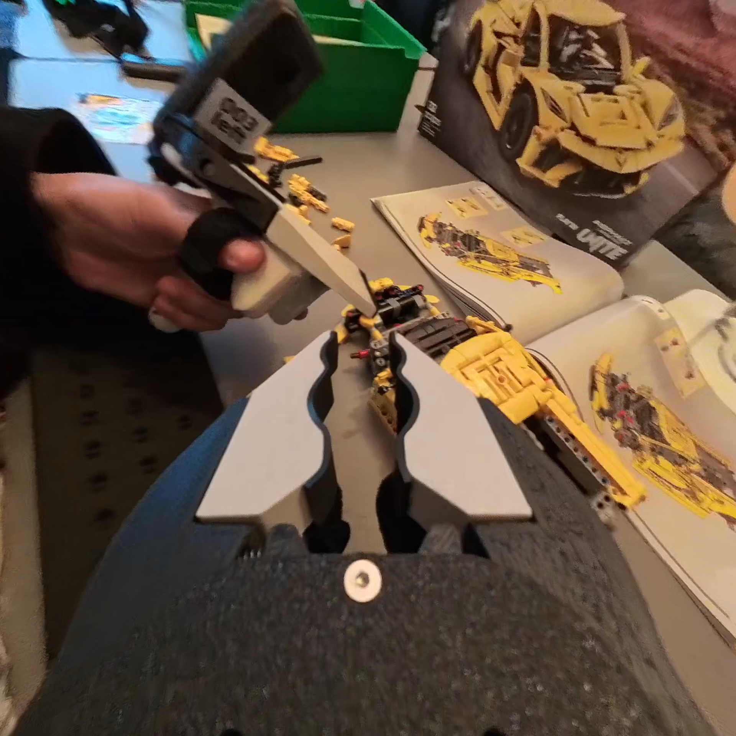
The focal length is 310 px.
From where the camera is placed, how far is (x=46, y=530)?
0.158 meters

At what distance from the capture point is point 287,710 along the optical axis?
38mm

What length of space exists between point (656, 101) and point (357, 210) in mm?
314

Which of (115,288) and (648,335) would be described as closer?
(115,288)

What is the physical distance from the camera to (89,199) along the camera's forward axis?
0.511 feet

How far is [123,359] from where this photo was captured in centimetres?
21.4

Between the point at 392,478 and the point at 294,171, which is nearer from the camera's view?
the point at 392,478

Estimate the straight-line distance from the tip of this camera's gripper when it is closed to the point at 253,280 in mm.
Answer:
68

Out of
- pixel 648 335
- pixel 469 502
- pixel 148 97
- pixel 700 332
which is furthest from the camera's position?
pixel 148 97

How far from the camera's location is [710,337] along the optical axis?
361 millimetres

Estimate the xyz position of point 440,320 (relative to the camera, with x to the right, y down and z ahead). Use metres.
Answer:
(0.060, -0.040, 0.256)

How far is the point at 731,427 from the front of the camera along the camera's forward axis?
0.984 ft

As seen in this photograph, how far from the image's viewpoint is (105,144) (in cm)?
36.7

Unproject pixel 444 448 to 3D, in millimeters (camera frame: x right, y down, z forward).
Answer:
(19, 20, 78)

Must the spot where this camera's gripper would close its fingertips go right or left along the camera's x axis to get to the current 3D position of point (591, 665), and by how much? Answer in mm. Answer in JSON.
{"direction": "right", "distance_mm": 31}

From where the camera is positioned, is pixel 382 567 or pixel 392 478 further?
pixel 392 478

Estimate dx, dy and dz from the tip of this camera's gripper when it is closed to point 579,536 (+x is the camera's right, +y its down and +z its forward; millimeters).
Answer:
(41, 47, -93)

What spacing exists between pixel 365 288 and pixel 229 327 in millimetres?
165

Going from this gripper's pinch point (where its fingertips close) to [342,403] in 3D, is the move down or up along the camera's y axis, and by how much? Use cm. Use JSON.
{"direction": "down", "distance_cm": 4.4}

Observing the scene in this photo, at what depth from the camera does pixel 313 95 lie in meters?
0.419

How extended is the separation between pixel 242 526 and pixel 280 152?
47.9 cm

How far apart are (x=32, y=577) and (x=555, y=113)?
2.010 feet

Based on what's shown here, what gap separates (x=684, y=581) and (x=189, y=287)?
39.1cm

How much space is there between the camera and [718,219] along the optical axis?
1897mm

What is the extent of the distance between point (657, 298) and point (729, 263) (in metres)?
2.337

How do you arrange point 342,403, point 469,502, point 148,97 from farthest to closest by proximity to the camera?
point 148,97
point 342,403
point 469,502

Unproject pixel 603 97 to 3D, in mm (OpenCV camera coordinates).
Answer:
(252, -289, 330)
